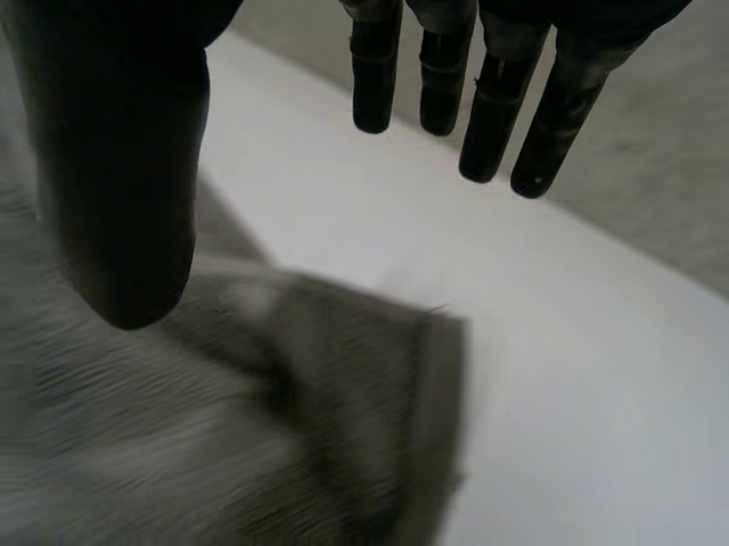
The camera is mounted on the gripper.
Point column 269, row 35 appears at a camera distance of 74.9 cm.
For point column 344, row 472 versus point column 264, row 126, the deeper object is point column 264, row 126.
The distance between the lens and point column 394, row 455 is 21.9 cm.
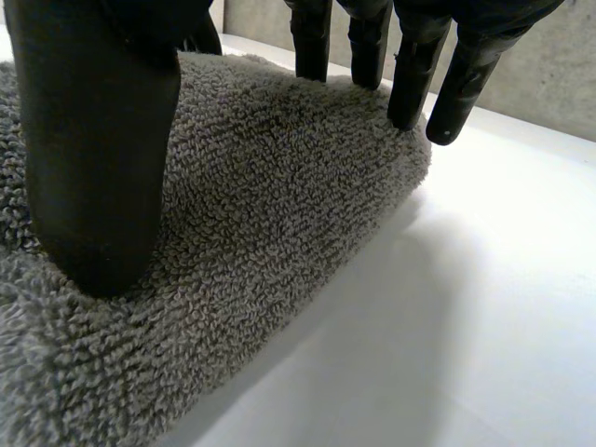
Point column 287, row 37 appears at a camera distance of 77.0 cm.
The distance between the lens and point column 518, row 125 is 51.6 cm.
